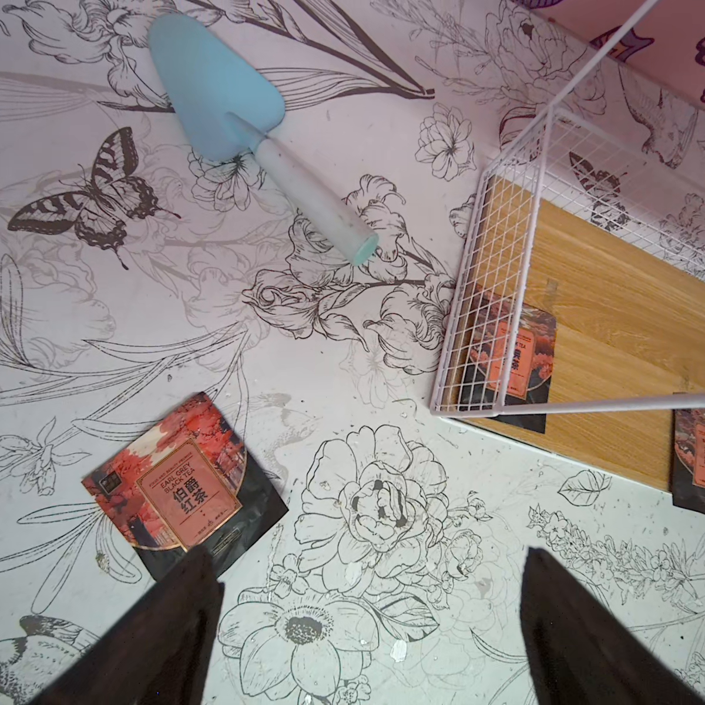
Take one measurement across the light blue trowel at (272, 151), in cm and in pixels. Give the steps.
Real size ≈ 19.8 cm
Opposite edges: (149, 45), (377, 242)
Size in pixels = √((377 - 149)² + (242 - 45)²) = 301 px
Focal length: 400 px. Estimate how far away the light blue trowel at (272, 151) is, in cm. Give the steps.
Distance = focal length × real size / size in pixels = 400 × 19.8 / 301 = 26.3 cm
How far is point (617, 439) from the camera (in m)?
0.314
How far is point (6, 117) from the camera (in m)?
0.239
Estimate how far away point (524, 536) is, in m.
0.294
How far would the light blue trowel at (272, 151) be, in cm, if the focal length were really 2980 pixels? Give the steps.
Distance = focal length × real size / size in pixels = 2980 × 19.8 / 301 = 196.0 cm
